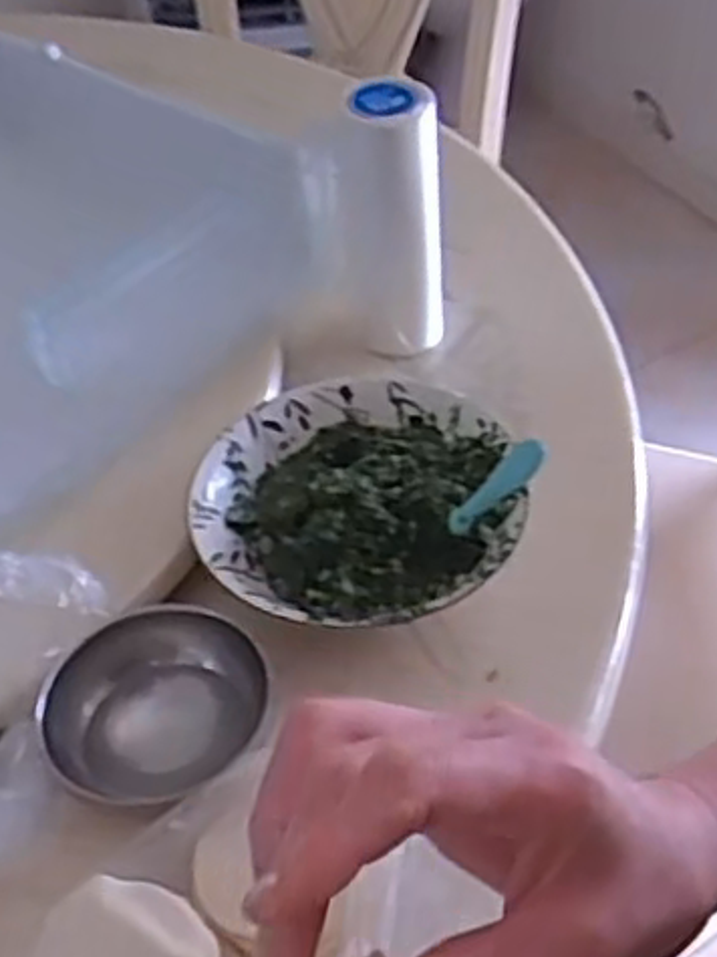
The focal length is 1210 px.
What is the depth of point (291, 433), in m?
0.739
